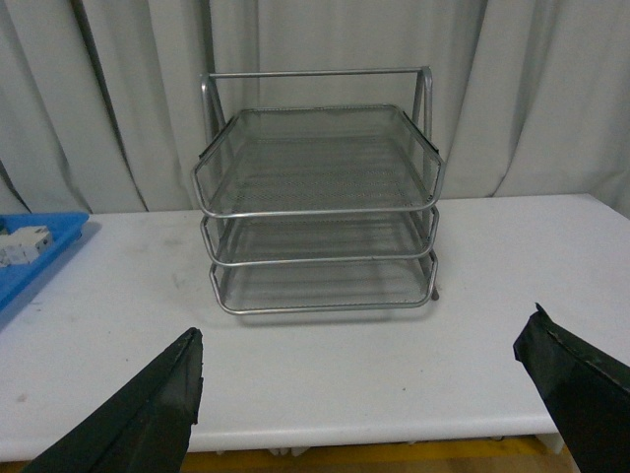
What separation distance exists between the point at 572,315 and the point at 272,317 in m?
0.37

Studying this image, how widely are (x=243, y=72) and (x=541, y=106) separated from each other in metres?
0.48

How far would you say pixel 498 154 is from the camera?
704mm

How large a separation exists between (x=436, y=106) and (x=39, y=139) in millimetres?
674

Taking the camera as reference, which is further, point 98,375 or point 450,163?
point 450,163

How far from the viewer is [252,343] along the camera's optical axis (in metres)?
0.46

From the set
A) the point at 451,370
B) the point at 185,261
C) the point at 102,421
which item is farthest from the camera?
the point at 185,261

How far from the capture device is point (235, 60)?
1.971 ft

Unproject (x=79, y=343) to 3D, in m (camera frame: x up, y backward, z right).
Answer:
(-0.124, -0.470, -0.286)

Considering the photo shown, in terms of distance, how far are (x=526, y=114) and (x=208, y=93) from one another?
1.724ft

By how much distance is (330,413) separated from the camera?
1.235 ft

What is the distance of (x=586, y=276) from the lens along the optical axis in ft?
1.79

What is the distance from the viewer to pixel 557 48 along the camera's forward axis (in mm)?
586

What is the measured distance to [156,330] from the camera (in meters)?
0.48

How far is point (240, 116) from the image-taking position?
0.64 meters

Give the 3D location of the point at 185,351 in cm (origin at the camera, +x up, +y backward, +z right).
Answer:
(-2.5, -8.8, -2.9)

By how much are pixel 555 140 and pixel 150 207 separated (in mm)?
745

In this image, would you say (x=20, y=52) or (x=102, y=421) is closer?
(x=102, y=421)

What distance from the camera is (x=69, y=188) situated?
720 mm

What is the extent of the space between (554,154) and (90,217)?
2.853 feet

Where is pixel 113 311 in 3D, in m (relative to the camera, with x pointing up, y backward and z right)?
(-0.094, -0.517, -0.267)

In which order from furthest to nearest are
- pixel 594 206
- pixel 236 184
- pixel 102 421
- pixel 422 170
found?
pixel 594 206
pixel 236 184
pixel 422 170
pixel 102 421

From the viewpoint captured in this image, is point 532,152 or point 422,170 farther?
point 532,152
